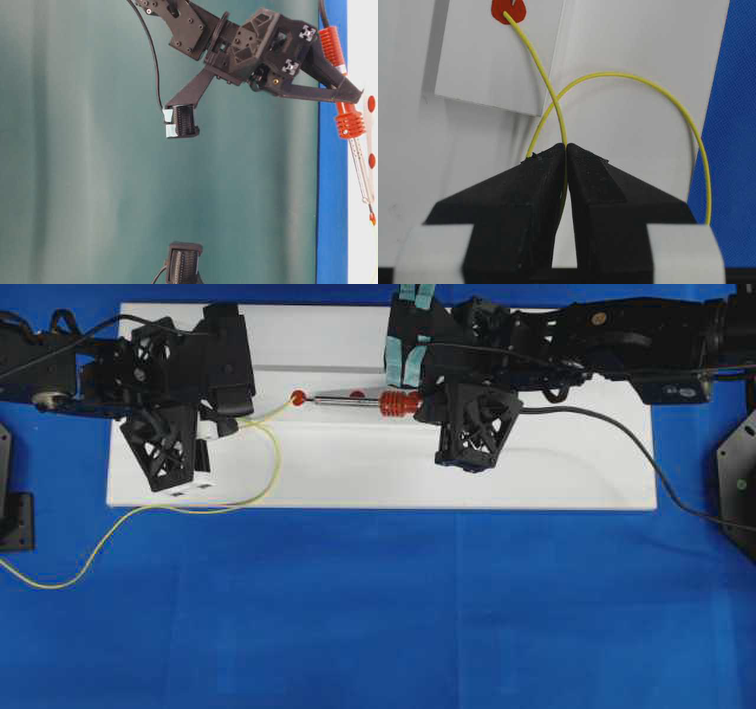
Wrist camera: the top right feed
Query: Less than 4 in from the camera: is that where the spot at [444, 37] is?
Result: nope
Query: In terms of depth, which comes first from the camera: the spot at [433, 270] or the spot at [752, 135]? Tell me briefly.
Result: The spot at [433, 270] is closest.
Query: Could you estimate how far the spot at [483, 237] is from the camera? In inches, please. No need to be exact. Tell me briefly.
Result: 3 in or so.
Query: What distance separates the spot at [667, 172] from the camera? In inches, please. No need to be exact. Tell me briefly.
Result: Close to 8 in.
